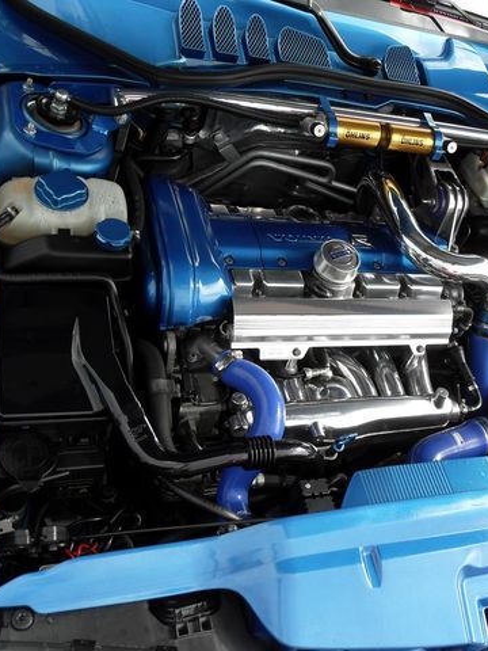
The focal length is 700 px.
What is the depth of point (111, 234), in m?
1.12
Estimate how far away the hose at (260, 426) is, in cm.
115.2
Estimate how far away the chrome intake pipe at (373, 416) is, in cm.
129.9
